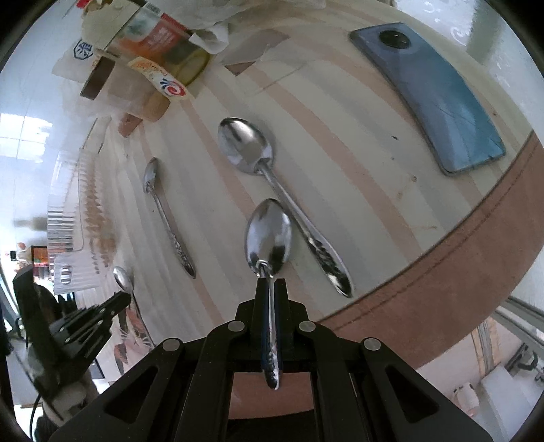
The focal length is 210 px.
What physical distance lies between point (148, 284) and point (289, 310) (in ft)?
0.674

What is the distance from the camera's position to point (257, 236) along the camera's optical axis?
0.143 meters

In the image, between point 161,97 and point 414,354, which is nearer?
point 414,354

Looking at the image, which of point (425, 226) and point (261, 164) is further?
point (261, 164)

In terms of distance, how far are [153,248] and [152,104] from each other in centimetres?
18.5

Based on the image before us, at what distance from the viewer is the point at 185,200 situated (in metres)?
0.190

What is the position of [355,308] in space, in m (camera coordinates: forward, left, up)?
(0.125, -0.055, -0.051)

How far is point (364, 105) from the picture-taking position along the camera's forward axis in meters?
0.123

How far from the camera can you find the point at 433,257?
0.104m

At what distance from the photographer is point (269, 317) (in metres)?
0.086

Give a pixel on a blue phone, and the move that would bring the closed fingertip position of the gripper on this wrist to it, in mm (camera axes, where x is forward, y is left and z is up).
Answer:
(432,105), offset (-35, -110, 123)

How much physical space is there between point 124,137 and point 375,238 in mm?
388

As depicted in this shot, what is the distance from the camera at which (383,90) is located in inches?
4.57

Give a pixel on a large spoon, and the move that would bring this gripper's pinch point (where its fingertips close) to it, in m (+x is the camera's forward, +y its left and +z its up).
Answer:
[248, 146], offset (0.016, 0.018, 0.098)

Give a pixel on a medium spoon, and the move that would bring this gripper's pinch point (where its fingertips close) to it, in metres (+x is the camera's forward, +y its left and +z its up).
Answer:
[269,235], offset (0.012, 0.003, 0.034)

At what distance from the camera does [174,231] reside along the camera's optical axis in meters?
0.196

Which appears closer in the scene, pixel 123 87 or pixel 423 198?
pixel 423 198

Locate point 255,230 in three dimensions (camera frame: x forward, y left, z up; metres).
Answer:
(0.144, 0.011, 0.001)

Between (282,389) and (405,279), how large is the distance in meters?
0.132

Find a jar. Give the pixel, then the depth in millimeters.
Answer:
(125, 85), 156 millimeters

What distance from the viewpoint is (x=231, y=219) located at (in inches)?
6.53

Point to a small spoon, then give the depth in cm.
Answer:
(160,204), 20.4 cm
